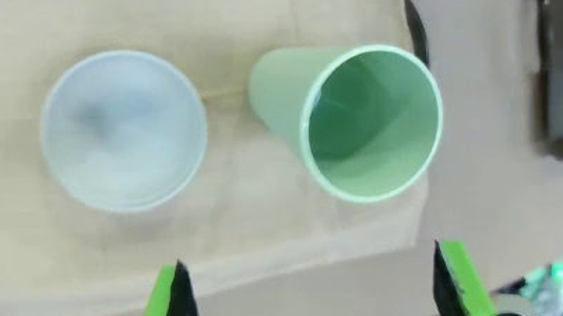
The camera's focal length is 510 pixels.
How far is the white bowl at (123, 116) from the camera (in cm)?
37.9
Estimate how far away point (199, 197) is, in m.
0.412
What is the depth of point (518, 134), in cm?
54.6
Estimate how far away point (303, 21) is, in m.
0.419
